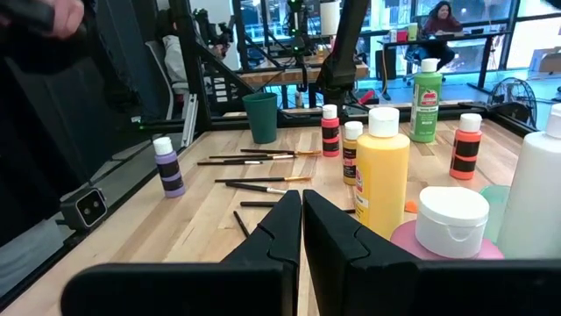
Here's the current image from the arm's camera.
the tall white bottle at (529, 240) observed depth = 9.9in
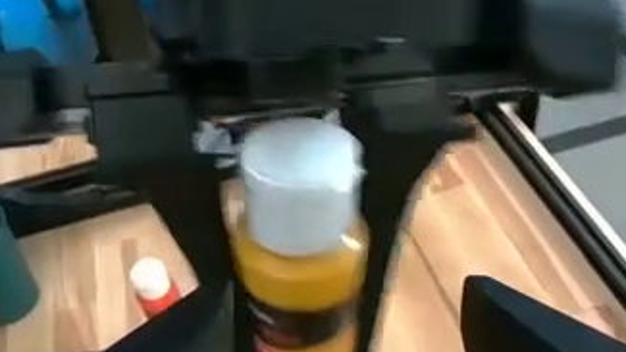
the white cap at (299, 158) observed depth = 5.7in
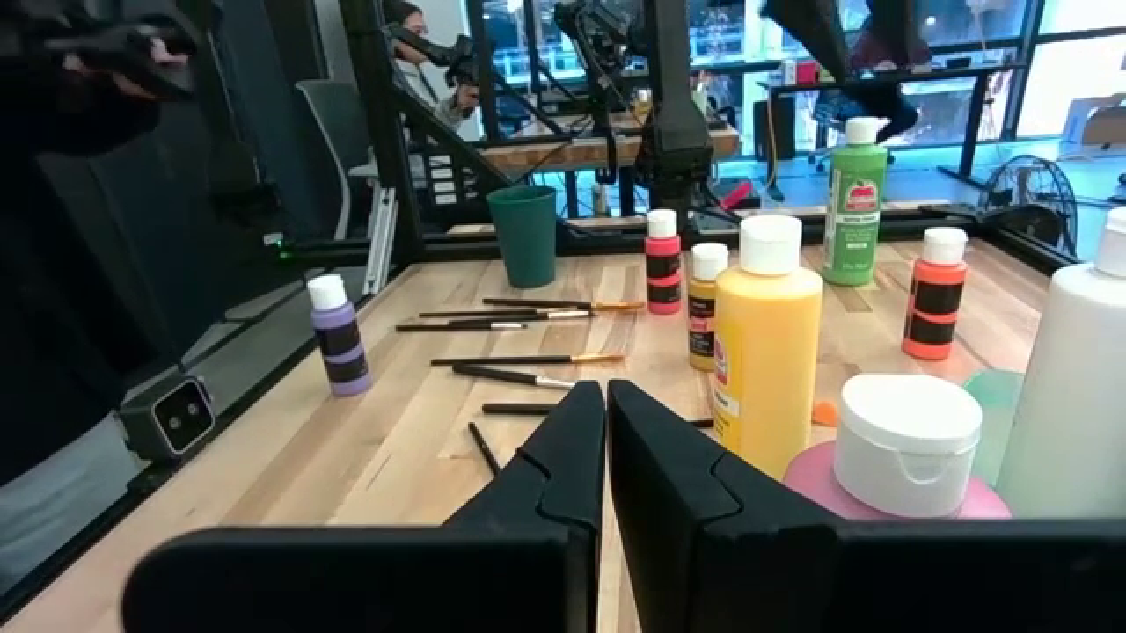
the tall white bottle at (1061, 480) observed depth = 9.9in
